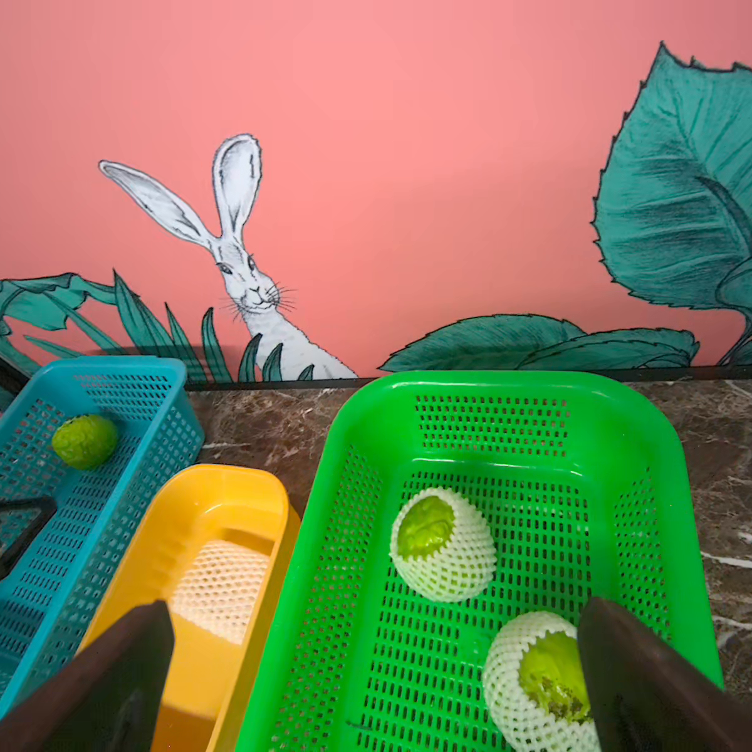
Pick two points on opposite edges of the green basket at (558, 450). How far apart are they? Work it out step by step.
Actual span ≈ 26.4 cm
Edge pixels: (291, 561), (700, 561)
Apparent span = 700 - 291 = 409 px
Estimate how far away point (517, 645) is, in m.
0.254
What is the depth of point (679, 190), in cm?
31.8
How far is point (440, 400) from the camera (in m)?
0.388
